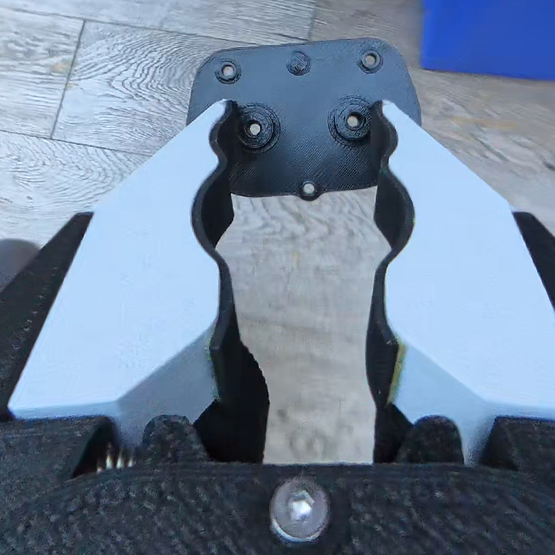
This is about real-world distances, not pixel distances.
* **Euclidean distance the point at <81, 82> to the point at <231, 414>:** 0.475 meters
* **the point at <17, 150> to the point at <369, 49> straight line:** 0.625 meters
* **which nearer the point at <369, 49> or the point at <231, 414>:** The point at <369, 49>
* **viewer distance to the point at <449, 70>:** 0.560 meters
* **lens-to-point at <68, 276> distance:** 0.085 meters
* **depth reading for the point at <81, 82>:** 0.631 meters
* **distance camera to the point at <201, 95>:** 0.146 meters
